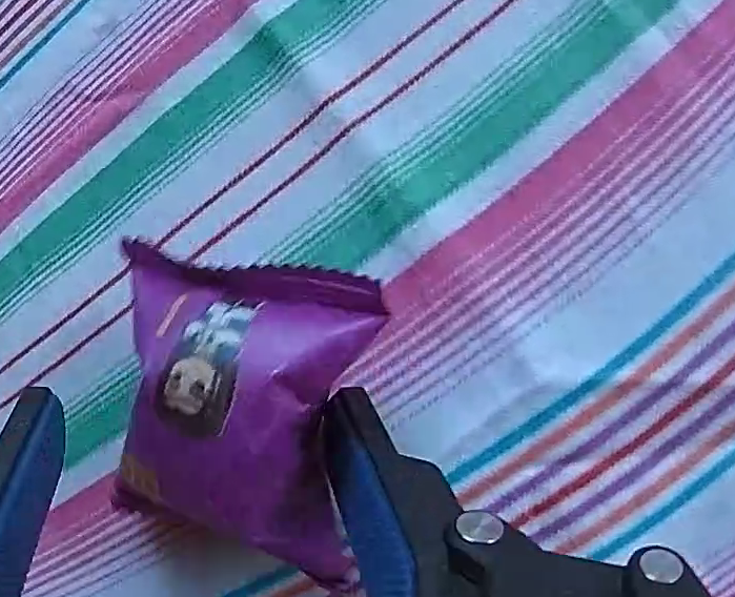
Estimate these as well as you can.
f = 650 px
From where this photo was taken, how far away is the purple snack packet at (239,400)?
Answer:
0.10 meters
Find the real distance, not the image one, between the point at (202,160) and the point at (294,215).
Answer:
0.03 meters
